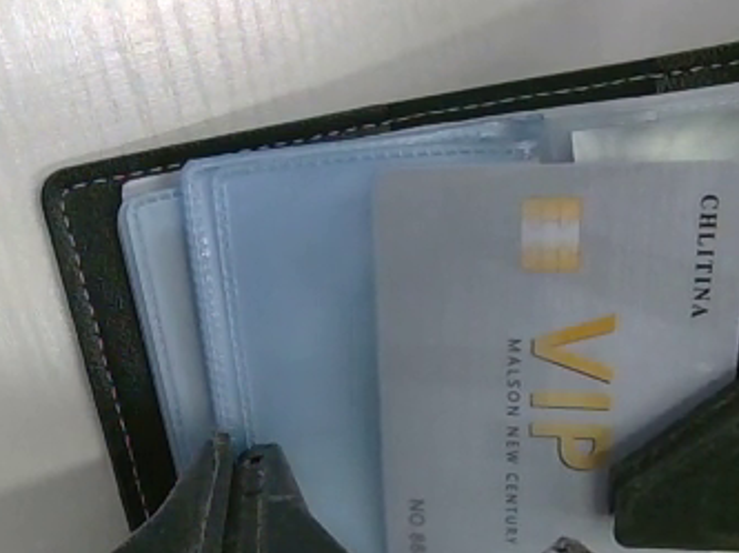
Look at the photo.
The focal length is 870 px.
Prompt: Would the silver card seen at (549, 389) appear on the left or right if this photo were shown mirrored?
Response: left

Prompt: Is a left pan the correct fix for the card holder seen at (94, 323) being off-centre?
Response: yes

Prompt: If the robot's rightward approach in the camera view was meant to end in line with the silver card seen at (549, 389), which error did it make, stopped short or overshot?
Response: stopped short

